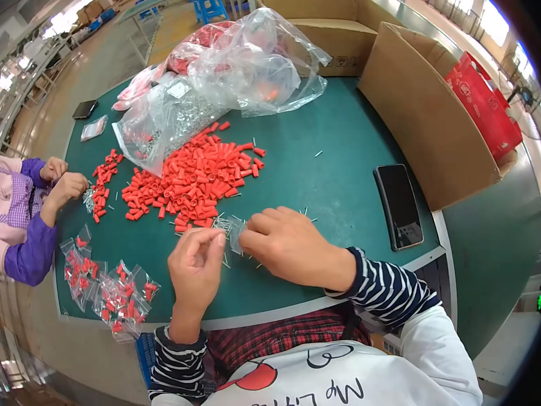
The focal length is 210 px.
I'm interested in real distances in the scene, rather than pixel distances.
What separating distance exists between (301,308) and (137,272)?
0.31m

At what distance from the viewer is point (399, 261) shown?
0.31m

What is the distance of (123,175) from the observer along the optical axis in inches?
15.74

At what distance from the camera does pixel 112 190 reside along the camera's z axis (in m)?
0.39

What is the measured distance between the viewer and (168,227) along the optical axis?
35.9 centimetres

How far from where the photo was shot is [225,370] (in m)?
0.30

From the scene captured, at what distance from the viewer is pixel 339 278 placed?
8.57 inches

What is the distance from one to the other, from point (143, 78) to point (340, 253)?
689 mm

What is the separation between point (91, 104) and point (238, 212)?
708mm

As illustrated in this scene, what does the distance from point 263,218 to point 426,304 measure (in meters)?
0.28

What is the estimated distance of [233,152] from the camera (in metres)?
0.38

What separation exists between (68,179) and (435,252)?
83.8 cm

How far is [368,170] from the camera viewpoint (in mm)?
377

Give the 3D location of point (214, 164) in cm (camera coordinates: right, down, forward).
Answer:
(-10.2, -7.2, 36.9)

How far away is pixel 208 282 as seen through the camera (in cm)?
23.4

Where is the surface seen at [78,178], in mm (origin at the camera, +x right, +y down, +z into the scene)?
(-469, -66, 347)

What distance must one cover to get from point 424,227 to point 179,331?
0.46 m

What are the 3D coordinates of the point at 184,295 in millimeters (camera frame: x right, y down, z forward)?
(-104, 116, 223)
